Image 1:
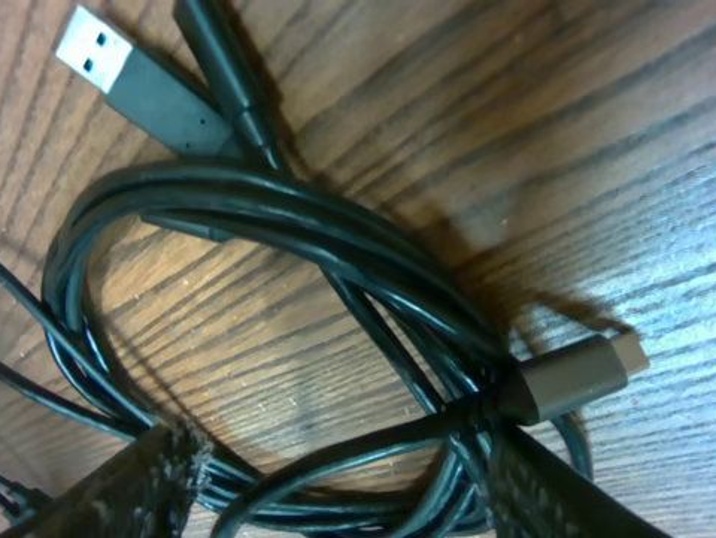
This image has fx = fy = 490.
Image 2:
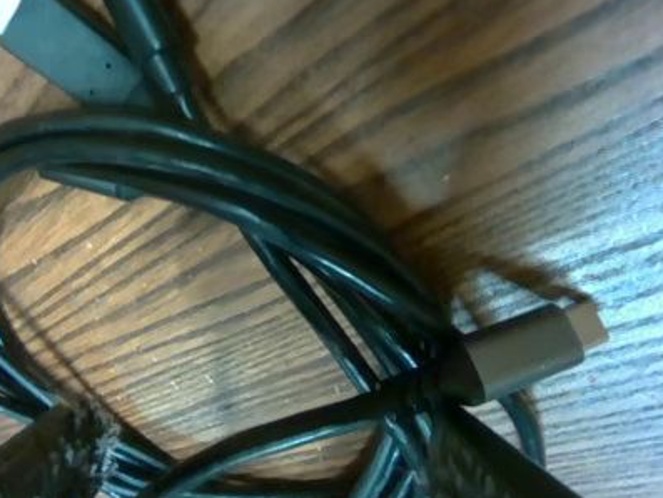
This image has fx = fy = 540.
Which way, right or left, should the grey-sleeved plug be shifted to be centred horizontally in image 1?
left
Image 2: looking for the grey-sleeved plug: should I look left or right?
right
